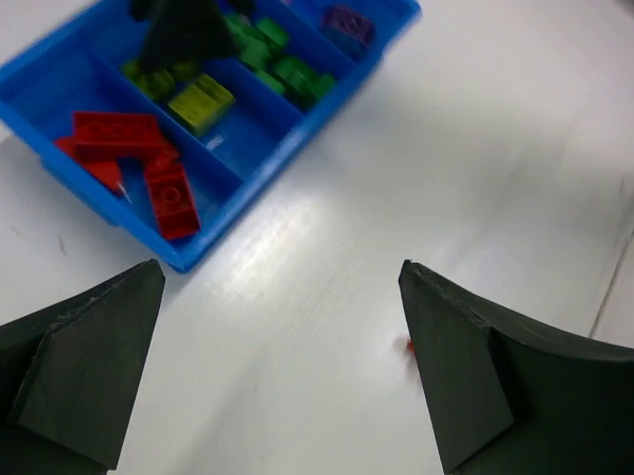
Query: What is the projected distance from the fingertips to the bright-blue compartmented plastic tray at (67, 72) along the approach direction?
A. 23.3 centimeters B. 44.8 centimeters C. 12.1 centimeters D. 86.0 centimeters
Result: A
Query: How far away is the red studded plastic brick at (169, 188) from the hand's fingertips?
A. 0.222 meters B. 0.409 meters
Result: A
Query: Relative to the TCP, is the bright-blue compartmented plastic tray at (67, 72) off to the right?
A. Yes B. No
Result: B
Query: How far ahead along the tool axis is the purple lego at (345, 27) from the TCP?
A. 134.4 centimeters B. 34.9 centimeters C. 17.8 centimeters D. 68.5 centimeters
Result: B
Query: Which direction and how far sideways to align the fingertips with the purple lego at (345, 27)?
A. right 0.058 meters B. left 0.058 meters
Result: A
